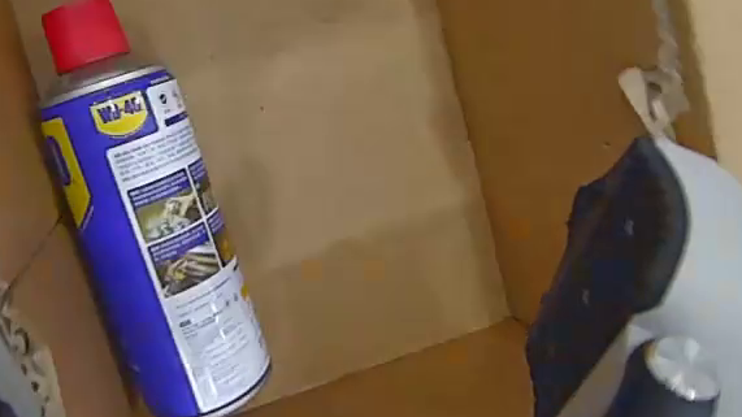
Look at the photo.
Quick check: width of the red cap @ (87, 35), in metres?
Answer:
~0.031 metres
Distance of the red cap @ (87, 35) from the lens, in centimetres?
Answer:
~26.9 centimetres
